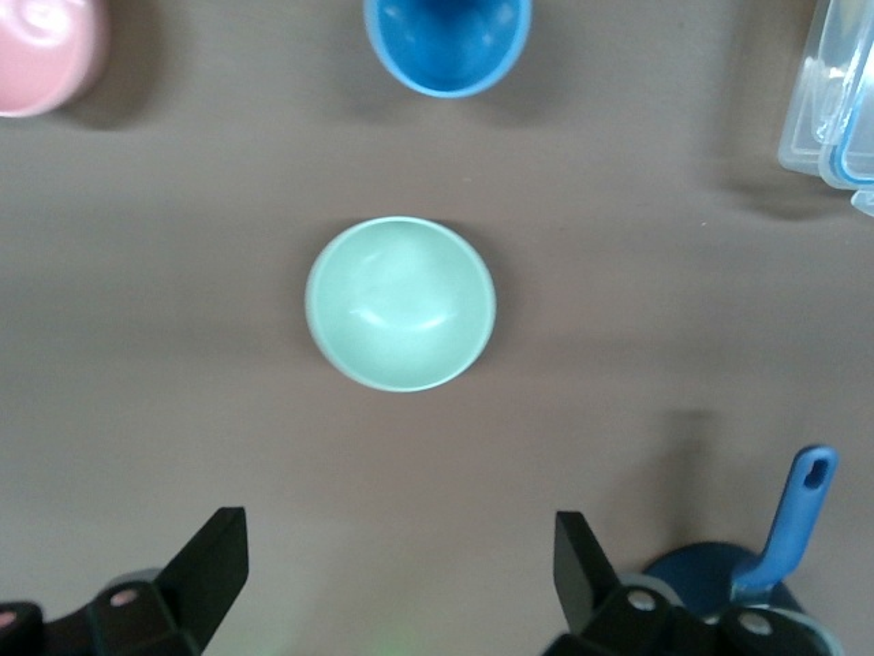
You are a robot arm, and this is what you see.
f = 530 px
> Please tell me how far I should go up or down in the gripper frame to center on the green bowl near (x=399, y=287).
Up 63 mm
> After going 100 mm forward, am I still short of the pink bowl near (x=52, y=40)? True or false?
True
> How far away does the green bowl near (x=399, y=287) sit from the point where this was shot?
~432 mm
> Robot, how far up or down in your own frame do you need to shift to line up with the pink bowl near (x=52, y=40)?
Up 236 mm
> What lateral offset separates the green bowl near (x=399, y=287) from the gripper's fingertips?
Left 20 mm
